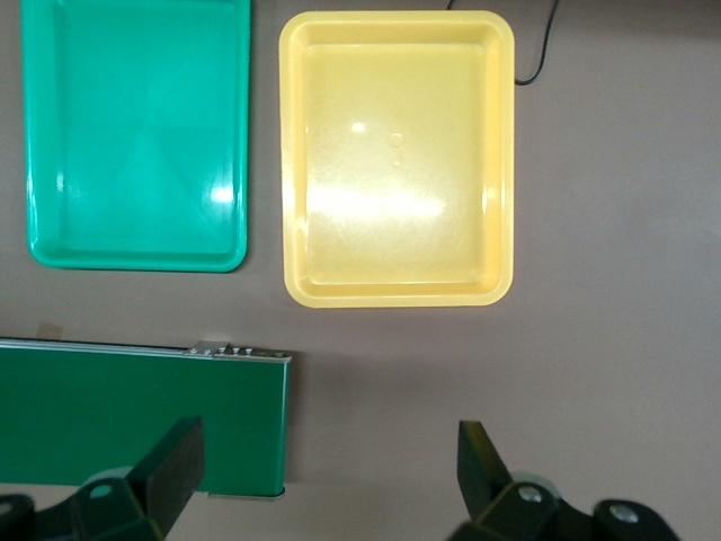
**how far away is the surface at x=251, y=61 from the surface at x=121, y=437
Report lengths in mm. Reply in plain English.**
Estimated: 450 millimeters.

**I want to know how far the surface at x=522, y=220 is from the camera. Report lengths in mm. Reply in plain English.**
The camera is 526 millimeters from the surface at x=522, y=220.

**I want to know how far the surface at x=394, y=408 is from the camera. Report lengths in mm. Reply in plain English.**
Depth: 539 millimeters.

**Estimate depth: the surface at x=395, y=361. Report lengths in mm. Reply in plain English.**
535 millimeters, roughly.

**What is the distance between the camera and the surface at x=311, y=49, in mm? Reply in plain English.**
Around 508 millimeters.

